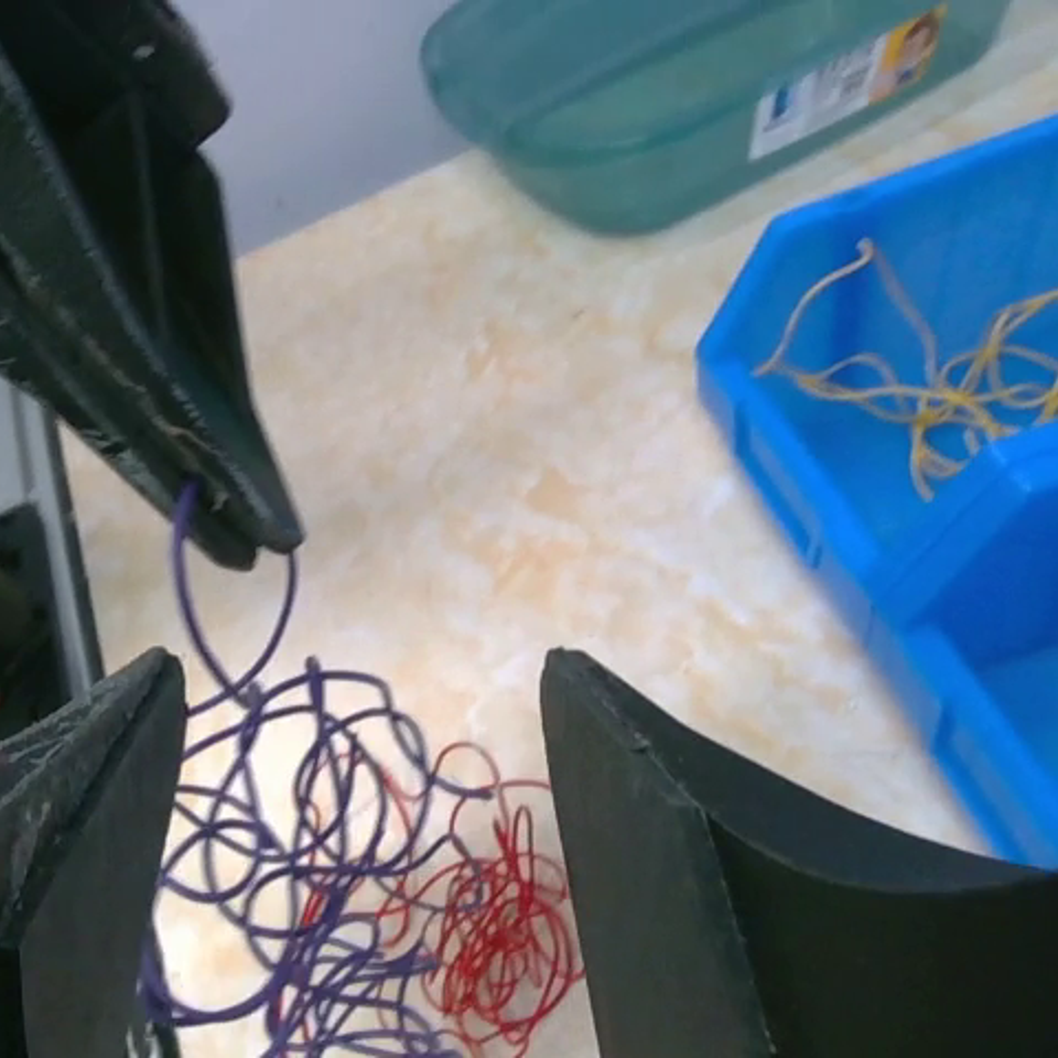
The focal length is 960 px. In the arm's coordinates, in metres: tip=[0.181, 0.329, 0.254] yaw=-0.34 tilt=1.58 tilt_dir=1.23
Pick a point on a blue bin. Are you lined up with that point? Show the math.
Blue bin: pixel (1026, 594)
Spot straight below the gripper: (548, 1041)
Offset right in the picture ≈ 0.184 m
Offset up in the picture ≈ 0.115 m
Picture right, in the arm's axes = (cos(yaw), sin(yaw)) = (cos(-0.34), sin(-0.34)) = (0.943, -0.333)
Picture up, in the arm's axes = (-sin(yaw), cos(yaw)) = (0.333, 0.943)
Move = offset right * picture right + offset up * picture up = 0.184 * (0.943, -0.333) + 0.115 * (0.333, 0.943) = (0.212, 0.047) m
Target = tip + move = (0.181, 0.329) + (0.212, 0.047) = (0.393, 0.376) m
Distance to move = sqrt(0.212^2 + 0.047^2) = 0.217 m
Lined up (within 0.02 m)? 0.217 >= 0.02, so no
